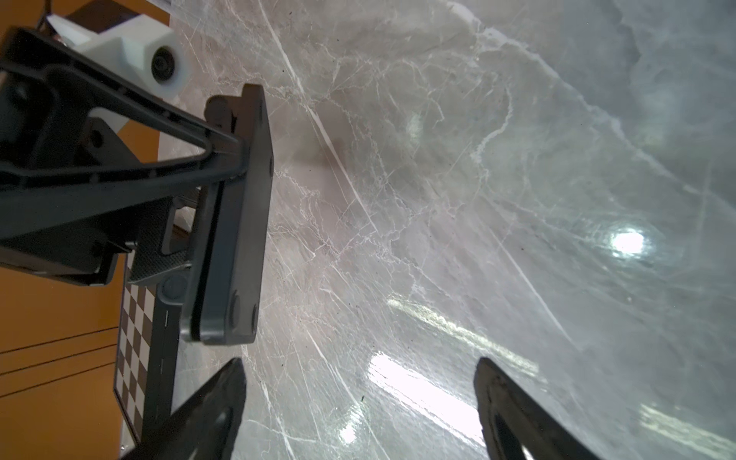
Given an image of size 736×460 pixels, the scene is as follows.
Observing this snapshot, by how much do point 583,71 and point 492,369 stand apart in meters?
0.145

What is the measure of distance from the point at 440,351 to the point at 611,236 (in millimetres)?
109

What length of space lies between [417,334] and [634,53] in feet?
0.594

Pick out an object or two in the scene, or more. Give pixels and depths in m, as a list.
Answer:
- stand [230, 238]: 0.098 m

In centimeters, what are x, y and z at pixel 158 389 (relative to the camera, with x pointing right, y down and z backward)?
(-30.7, 23.5, -39.4)

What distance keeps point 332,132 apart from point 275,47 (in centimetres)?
13.4

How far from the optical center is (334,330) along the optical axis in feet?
0.731

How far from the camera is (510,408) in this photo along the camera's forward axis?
0.239 ft

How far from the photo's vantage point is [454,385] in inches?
6.44

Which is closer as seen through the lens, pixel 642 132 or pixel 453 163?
pixel 642 132

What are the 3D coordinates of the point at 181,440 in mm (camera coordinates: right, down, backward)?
(-43, 49, -63)

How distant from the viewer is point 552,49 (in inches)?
5.51

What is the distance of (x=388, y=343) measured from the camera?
0.629 ft

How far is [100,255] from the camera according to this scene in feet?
0.428

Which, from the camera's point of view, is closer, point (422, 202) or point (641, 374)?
point (641, 374)

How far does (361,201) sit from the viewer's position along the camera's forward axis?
210mm

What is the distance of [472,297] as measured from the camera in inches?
6.27

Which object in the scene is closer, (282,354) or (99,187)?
(99,187)
